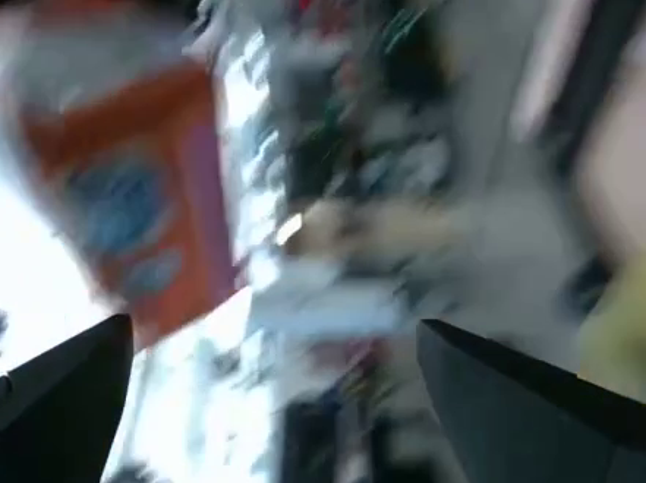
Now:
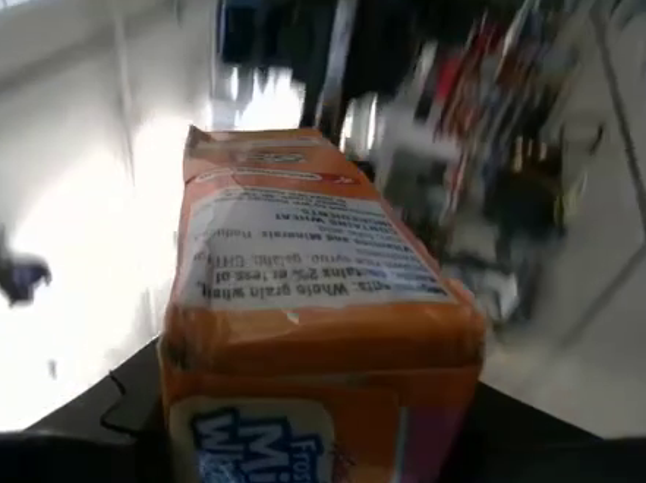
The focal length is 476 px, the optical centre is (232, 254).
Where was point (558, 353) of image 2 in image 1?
[491, 193]
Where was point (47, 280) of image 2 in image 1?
[3, 328]
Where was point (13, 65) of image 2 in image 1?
out of view
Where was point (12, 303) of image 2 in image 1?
out of view
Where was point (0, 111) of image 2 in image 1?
out of view
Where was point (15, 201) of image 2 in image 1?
out of view
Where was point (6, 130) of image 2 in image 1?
out of view
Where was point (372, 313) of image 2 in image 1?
moved
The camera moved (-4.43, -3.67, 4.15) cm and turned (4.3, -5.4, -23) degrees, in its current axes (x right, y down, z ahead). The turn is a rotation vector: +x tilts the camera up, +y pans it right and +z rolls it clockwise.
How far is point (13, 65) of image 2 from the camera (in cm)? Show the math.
Same point in image 1: out of view, so can't triangulate
Depth ~ 230.8 cm
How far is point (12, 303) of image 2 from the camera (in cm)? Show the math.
Same point in image 1: out of view, so can't triangulate
Depth ~ 257.3 cm
